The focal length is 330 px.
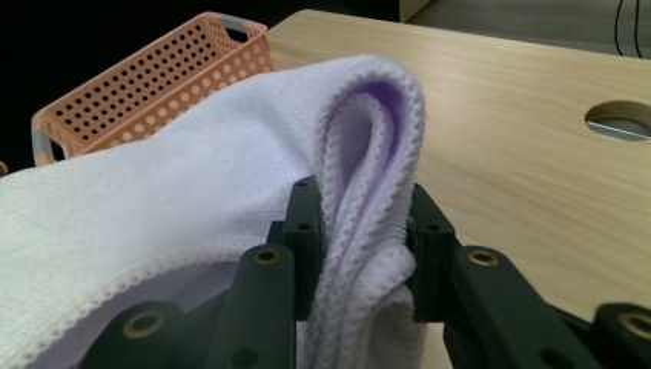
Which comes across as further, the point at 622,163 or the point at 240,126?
the point at 622,163

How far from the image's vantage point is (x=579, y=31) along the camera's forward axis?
1.325 meters

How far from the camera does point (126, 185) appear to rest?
14.0 cm

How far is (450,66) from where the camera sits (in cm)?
38.3

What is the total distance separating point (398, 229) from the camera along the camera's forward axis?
0.083m

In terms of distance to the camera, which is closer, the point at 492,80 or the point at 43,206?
the point at 43,206

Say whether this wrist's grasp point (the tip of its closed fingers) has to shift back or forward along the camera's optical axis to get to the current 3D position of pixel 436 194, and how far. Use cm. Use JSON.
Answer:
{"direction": "forward", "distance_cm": 16.4}

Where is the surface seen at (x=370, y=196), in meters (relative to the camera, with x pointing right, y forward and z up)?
(0.011, 0.084, -0.003)

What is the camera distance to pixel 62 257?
0.111 metres

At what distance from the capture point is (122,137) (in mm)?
358

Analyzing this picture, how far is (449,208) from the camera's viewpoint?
264 millimetres

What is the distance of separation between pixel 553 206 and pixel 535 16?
1.666 meters

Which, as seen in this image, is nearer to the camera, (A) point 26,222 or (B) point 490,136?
(A) point 26,222

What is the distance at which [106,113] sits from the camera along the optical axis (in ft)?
1.684

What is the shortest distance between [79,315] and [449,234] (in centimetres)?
9.2

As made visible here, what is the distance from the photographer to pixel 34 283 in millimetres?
101

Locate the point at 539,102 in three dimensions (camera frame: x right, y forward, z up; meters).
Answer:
(0.199, 0.307, 0.076)

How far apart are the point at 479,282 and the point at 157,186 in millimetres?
127

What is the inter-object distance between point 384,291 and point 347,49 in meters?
0.464

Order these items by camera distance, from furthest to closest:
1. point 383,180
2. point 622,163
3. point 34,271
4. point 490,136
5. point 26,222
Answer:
point 490,136
point 622,163
point 26,222
point 34,271
point 383,180

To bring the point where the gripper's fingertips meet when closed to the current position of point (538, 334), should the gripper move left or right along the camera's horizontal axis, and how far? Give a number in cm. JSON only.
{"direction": "right", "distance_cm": 2.3}

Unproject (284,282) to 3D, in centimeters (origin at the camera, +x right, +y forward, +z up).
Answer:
(-0.8, 6.3, -1.8)

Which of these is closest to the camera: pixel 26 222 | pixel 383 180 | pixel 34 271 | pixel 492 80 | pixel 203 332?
pixel 203 332

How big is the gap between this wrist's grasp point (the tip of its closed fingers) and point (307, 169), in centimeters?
2.0

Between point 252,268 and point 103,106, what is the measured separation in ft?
1.834

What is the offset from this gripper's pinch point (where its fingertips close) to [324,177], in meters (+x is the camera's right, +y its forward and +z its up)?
(-0.009, -0.022, 0.008)

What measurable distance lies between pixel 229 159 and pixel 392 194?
9.1 centimetres
